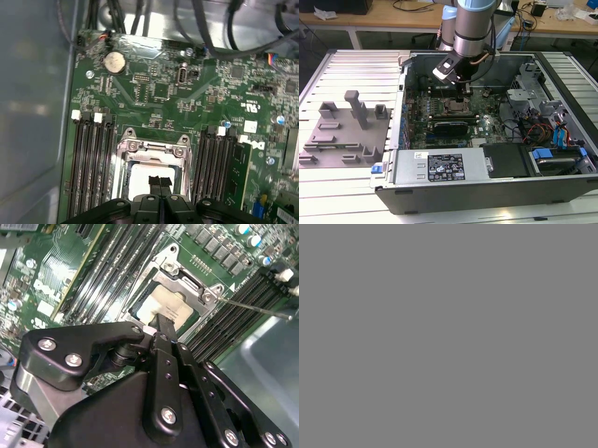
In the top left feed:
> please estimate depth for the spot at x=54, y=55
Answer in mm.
Estimated at 148 millimetres.
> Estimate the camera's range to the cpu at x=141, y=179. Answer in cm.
Depth: 17.9 centimetres.
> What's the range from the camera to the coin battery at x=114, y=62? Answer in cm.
It's roughly 17.7 centimetres from the lens.
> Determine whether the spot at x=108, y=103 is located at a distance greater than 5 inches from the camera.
Yep.
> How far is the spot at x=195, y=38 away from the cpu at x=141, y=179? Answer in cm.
Close to 15.7 centimetres.
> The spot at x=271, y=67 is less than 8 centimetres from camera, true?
Nope.
